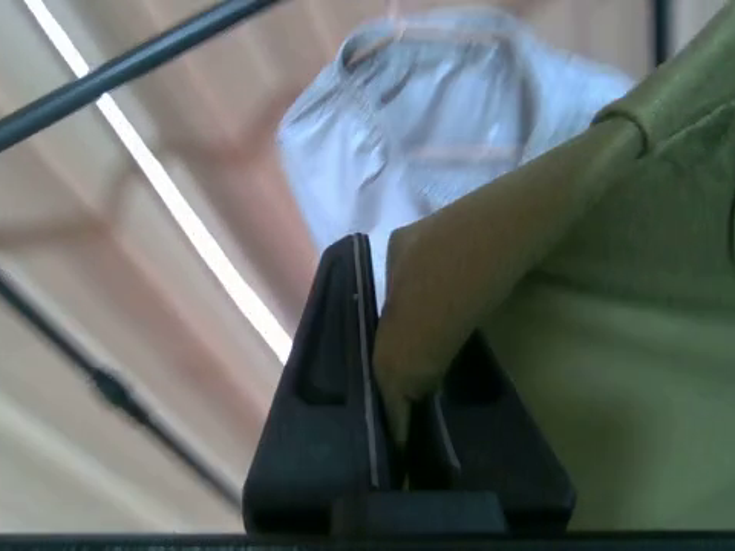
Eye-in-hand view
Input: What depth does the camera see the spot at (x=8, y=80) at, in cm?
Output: roughly 54.4 cm
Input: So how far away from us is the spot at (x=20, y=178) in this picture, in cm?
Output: roughly 61.1 cm
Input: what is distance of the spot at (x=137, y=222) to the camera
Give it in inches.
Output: roughly 26.6 in
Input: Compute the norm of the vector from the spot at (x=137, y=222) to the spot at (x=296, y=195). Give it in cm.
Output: roughly 22.1 cm
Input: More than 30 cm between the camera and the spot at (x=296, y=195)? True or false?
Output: true
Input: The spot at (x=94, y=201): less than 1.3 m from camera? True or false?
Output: true
